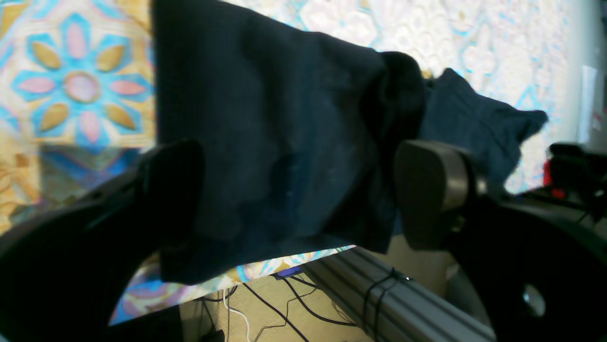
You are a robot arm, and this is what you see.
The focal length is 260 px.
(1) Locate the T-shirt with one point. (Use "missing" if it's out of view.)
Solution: (284,118)
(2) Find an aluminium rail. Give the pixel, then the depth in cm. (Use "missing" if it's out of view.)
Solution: (361,285), 30.8cm
